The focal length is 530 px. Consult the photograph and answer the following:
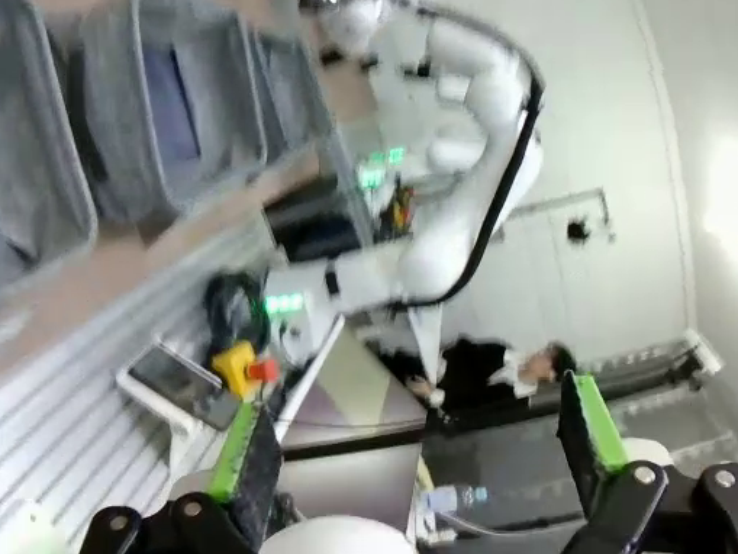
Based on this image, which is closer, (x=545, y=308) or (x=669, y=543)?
(x=669, y=543)

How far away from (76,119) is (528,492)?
3.50 m

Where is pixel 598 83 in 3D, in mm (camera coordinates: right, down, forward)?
(1533, -1299, 3124)

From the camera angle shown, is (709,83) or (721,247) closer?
(709,83)

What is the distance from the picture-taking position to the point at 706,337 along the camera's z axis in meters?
3.34

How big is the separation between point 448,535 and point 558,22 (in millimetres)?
3082

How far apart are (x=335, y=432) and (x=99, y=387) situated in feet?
1.80

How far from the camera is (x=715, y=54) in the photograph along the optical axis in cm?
213.5

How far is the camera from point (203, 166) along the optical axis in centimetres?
63.9

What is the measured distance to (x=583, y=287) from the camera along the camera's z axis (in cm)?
377.3

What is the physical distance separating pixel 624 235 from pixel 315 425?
3.28 m

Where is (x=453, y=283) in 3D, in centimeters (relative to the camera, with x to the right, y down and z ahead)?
(14.9, 1.2, 92.0)

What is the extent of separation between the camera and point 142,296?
69.9 centimetres

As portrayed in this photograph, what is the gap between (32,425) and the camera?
0.45m

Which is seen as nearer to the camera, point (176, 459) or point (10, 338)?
point (10, 338)

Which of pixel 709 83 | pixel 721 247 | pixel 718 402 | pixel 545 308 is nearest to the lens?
pixel 709 83

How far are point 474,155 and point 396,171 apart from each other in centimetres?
33.3

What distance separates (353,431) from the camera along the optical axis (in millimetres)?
1067

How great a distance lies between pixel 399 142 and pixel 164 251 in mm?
3115

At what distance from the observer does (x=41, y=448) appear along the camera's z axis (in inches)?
17.94

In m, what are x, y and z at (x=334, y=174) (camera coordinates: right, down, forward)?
(-0.142, -0.412, 2.087)

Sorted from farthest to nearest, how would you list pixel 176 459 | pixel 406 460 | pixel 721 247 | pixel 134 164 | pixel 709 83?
pixel 721 247
pixel 709 83
pixel 406 460
pixel 176 459
pixel 134 164

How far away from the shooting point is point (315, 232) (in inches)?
107.23
